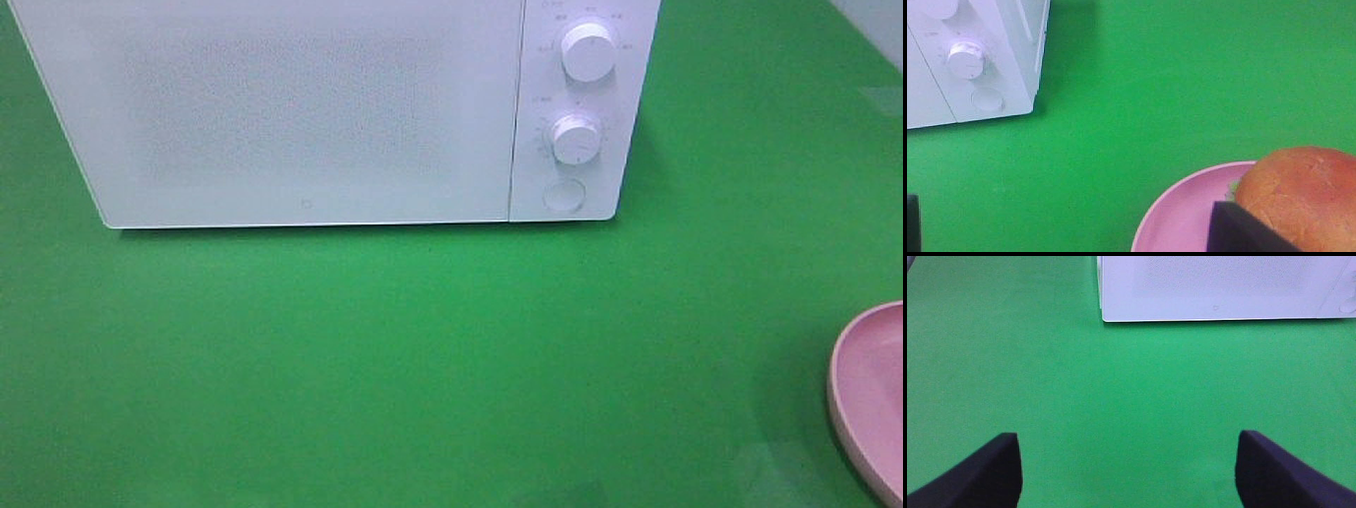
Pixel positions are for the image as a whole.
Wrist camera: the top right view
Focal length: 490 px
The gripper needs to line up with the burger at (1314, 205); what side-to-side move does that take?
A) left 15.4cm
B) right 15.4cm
B) right 15.4cm

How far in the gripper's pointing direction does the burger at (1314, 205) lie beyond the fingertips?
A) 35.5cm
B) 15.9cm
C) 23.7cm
B) 15.9cm

